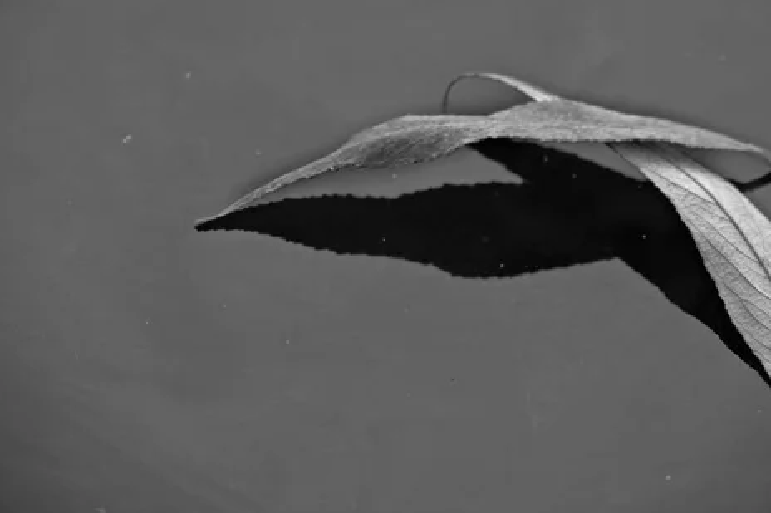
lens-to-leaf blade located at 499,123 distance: 0.25m.
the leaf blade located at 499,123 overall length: 0.09m.
